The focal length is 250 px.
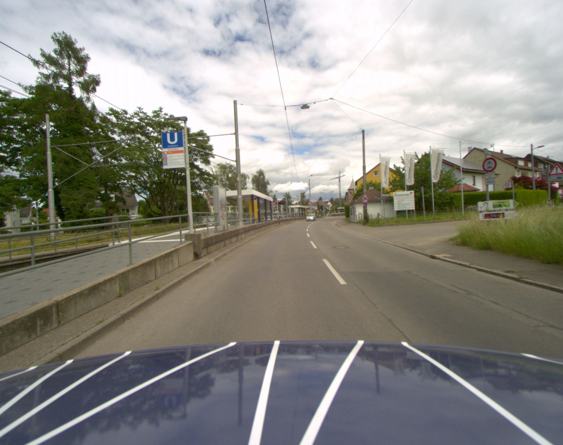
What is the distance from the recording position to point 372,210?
104 ft

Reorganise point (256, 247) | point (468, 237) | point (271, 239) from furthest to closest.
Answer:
point (271, 239), point (256, 247), point (468, 237)

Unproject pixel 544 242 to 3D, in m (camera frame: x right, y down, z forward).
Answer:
(6.98, 0.52, 6.72)

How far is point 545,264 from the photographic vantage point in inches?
254

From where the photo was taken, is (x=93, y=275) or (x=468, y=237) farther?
(x=468, y=237)

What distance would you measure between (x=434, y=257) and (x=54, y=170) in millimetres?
26401

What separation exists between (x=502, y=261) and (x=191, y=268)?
9.08 metres

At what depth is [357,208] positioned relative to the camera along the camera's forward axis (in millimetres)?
32002

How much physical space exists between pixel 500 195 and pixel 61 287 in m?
38.0

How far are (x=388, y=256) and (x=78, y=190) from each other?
2531 centimetres

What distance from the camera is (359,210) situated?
31936 mm

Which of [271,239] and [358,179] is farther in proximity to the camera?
[358,179]

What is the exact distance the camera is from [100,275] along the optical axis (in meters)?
4.82

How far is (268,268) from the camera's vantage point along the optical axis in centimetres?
771

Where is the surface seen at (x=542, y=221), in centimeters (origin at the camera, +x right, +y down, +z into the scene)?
(822, -5, 795)

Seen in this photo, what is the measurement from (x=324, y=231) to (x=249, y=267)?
14601 mm

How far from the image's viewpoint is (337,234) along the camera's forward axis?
1892 cm

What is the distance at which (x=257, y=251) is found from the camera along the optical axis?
449 inches

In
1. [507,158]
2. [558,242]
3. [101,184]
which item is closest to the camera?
[558,242]

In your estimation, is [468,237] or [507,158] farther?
[507,158]

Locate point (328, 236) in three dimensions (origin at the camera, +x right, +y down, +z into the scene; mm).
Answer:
(3282, 996, 17552)

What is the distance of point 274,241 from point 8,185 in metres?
24.7

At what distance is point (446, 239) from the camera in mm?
12753
